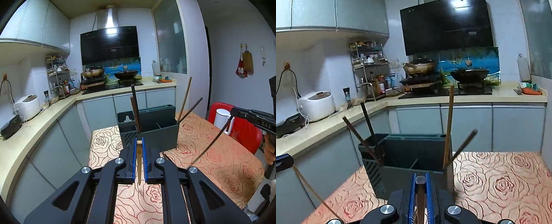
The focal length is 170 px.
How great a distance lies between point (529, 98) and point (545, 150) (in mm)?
363

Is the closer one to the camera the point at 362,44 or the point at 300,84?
the point at 300,84

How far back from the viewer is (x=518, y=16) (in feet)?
3.89

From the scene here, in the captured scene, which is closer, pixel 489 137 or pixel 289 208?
pixel 289 208

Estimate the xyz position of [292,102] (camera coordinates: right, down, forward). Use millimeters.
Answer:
(-1054, -127, 1202)

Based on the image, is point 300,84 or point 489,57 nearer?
point 300,84

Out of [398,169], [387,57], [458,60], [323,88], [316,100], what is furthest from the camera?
[387,57]

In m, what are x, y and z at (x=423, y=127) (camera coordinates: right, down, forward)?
(0.076, 0.119, 1.292)

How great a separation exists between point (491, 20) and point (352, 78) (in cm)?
142.7

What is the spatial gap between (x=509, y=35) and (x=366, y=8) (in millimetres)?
1385

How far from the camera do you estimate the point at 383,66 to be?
5.840ft

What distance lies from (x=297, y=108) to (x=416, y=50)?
1.24 meters

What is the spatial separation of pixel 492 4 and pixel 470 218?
1788mm

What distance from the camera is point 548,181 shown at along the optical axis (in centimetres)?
32.8

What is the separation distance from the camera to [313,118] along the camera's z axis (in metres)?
1.10

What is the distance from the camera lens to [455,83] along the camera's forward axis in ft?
5.43

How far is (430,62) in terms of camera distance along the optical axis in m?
1.40

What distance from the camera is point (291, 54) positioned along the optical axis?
1162mm

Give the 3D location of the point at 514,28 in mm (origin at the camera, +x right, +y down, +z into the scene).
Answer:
(917, -824, 1247)

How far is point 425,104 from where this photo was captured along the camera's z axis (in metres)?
1.24

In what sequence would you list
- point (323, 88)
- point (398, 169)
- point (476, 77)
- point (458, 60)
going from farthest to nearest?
point (458, 60)
point (323, 88)
point (476, 77)
point (398, 169)

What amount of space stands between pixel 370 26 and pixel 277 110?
114.3cm

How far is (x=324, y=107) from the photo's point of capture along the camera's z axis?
114.1 cm
